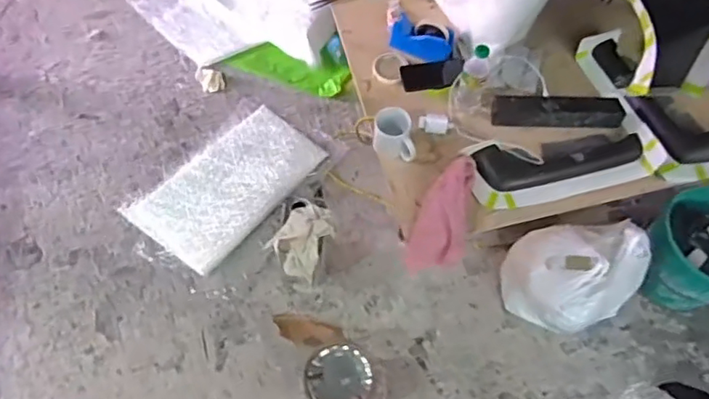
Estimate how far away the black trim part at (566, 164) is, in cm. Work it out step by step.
Endpoints: (476, 168), (641, 153)
Physical size ≈ 38.5 cm
Size in pixels = √((641 − 476)² + (168 − 153)²) = 166 px
Focal length ≈ 570 px
Distance from the camera = focal length × physical size / size in pixels = 570 × 38.5 / 166 = 132.2 cm
